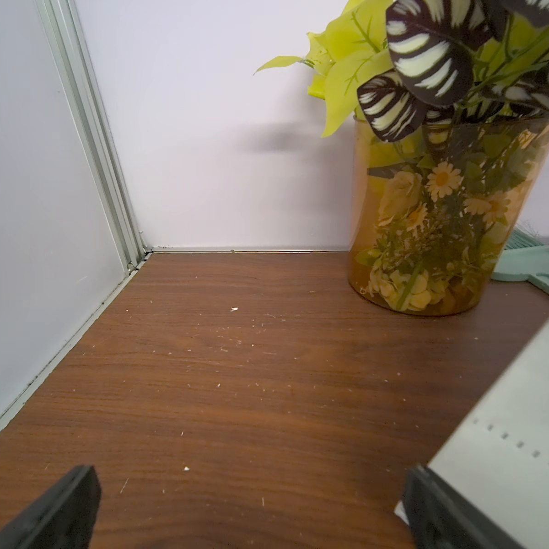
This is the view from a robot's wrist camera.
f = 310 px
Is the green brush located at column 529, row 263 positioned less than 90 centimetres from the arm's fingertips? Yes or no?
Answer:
yes
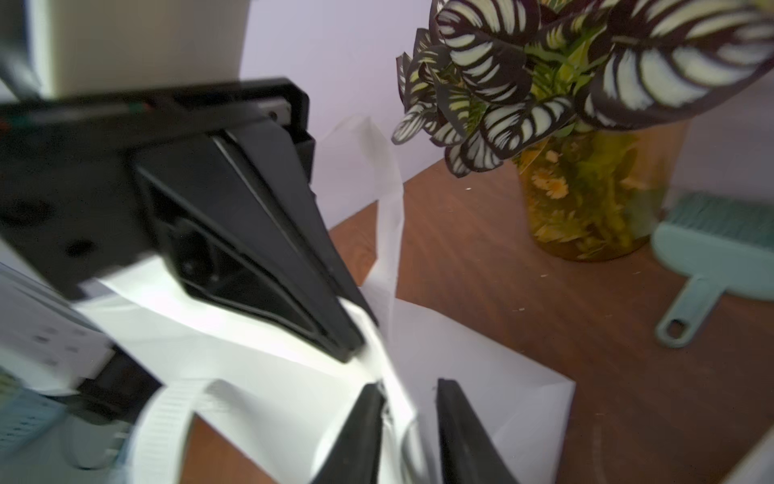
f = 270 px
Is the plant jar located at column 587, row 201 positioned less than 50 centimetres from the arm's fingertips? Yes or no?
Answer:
yes
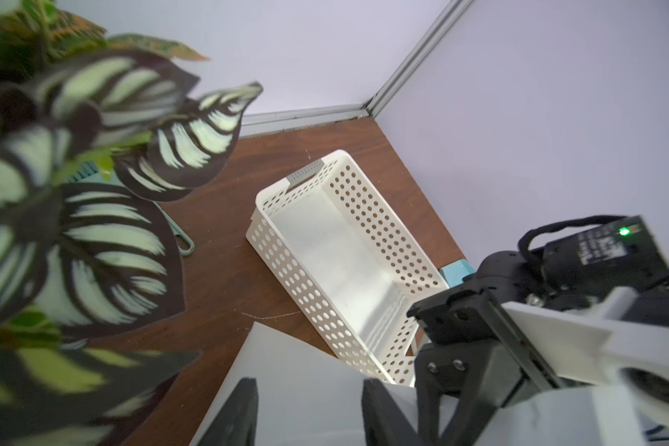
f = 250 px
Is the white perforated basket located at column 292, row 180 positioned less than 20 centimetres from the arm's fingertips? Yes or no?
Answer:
no
